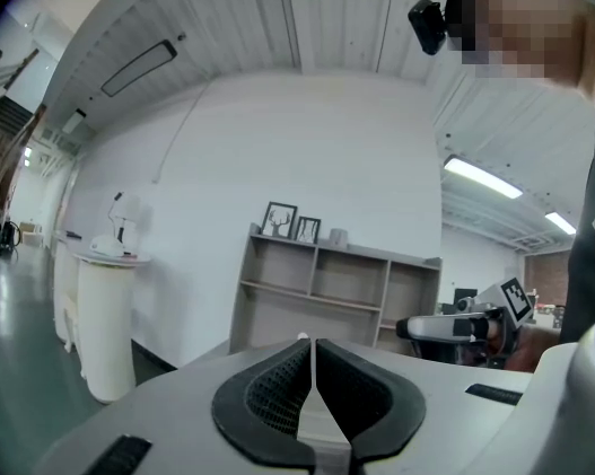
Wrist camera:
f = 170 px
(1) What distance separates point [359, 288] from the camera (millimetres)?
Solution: 757 mm
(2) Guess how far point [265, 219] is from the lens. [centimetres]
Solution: 86.7 cm
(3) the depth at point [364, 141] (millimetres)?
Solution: 930 mm
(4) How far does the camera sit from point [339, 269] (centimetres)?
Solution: 79.2 cm
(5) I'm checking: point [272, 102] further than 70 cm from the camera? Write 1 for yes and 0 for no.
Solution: 1
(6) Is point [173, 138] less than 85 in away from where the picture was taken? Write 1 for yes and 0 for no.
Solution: 1
